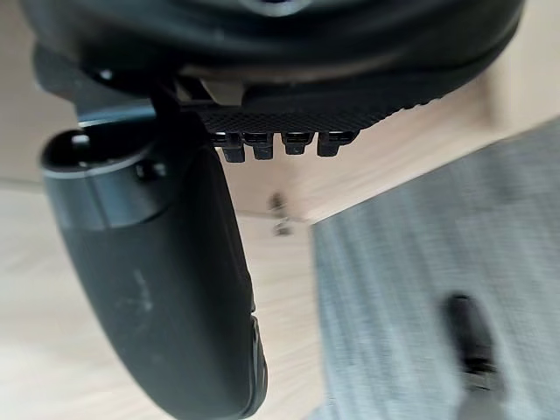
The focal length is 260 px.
Q: the depth at pixel (500,335)? [inches]
A: 18.9 inches
Q: Depth of pixel (440,278) from the viewer? [inches]
A: 21.8 inches
Q: Is distance camera to pixel (398,203) smaller than 60 inches?
A: yes
Q: What's the depth to pixel (321,124)? [inches]
A: 3.4 inches
